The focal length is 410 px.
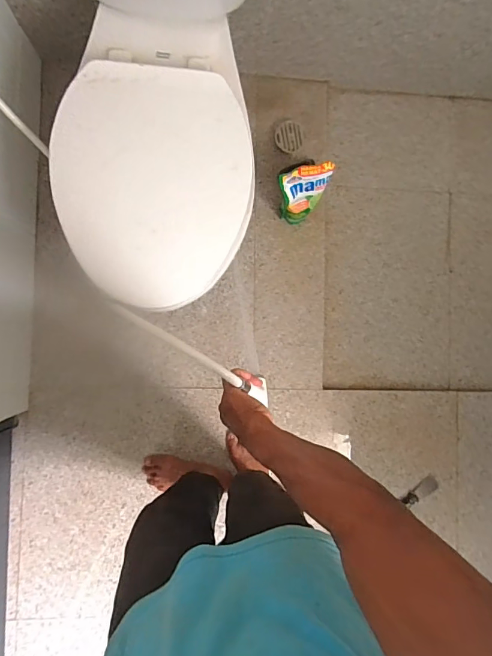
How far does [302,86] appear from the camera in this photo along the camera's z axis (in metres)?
1.237

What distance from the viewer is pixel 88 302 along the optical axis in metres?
1.096

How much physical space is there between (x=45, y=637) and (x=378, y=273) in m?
1.341

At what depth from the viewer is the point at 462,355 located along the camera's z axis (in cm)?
126.4

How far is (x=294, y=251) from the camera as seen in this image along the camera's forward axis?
3.881ft

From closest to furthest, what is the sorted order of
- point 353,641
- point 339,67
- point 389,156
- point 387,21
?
point 353,641 < point 387,21 < point 339,67 < point 389,156

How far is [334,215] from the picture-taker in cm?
121.9

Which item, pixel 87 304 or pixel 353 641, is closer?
pixel 353 641

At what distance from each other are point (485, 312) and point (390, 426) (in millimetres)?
455

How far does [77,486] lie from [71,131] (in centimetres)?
86.4

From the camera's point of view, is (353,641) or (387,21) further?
(387,21)

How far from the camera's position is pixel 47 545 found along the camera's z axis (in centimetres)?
108.9

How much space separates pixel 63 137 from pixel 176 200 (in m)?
0.212

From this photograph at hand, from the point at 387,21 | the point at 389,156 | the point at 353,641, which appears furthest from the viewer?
the point at 389,156

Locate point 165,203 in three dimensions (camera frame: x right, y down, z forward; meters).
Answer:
(-0.143, -0.221, 0.732)

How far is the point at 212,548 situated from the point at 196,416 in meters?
0.634

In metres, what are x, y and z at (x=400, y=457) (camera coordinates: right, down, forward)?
(0.443, 0.371, 1.184)

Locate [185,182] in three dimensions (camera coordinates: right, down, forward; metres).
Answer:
(-0.108, -0.258, 0.732)

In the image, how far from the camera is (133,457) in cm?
111.1

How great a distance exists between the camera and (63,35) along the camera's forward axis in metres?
1.021

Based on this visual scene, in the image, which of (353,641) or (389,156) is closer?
(353,641)

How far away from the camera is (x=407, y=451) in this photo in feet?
3.894

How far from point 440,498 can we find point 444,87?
1.204m
